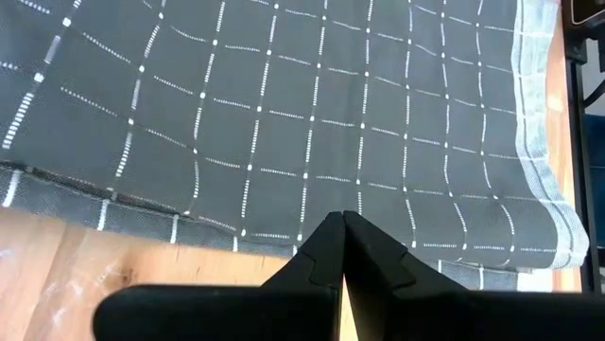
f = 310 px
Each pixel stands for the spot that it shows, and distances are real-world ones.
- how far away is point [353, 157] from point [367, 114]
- about 0.032 m
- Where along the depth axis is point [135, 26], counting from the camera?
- about 0.171 m
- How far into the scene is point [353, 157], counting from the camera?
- about 0.188 m
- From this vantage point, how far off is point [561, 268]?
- about 0.213 m
